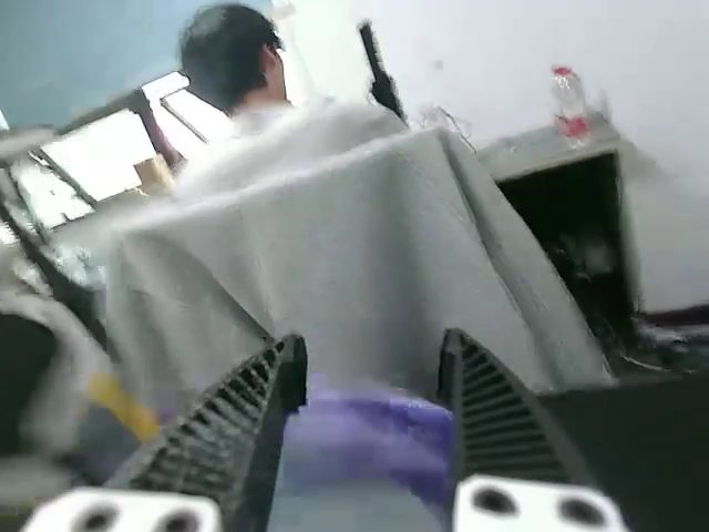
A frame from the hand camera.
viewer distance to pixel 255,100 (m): 0.89
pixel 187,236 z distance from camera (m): 0.60
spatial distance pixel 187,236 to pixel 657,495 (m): 0.51
